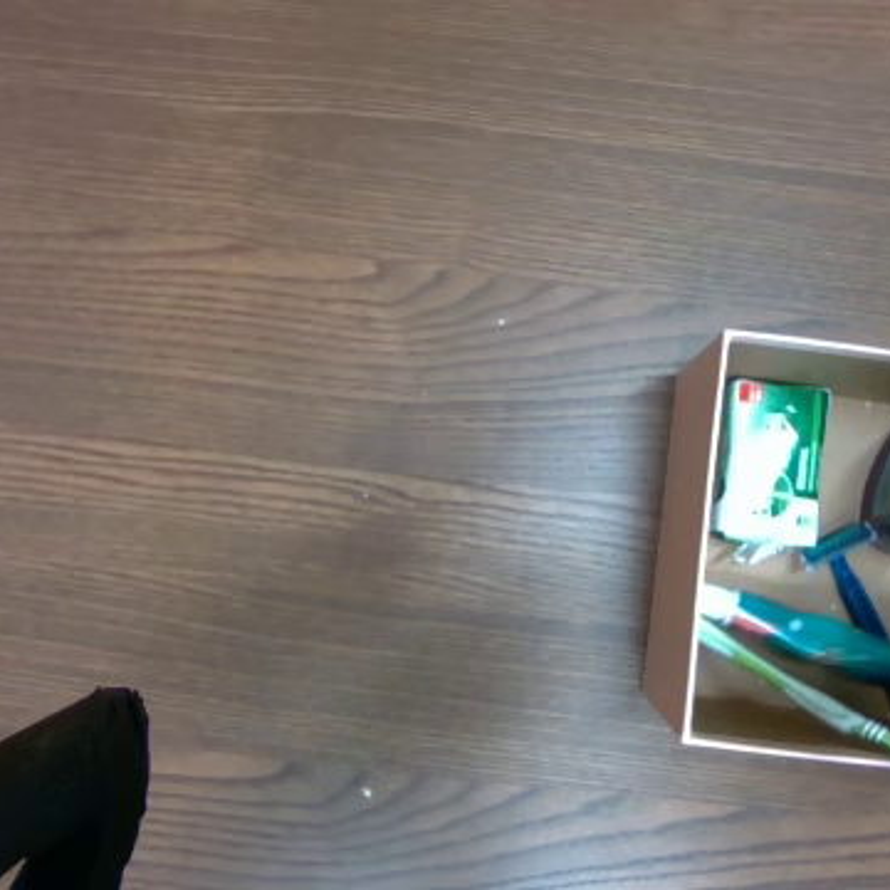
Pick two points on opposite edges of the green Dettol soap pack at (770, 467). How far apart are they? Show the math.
True size ~ 8.7 cm
Endpoints: (763, 543), (779, 383)
Size in the image = sqrt((779 - 763)**2 + (543 - 383)**2) = 161 px
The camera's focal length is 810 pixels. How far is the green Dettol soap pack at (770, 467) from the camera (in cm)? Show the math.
Distance from the camera = focal length * true size / size in the image = 810 * 8.7 / 161 = 43.8 cm
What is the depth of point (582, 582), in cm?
45.1
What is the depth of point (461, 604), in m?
0.446
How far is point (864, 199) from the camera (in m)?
0.487
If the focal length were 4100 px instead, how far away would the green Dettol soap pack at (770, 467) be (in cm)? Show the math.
Distance from the camera = focal length * true size / size in the image = 4100 * 8.7 / 161 = 221.6 cm
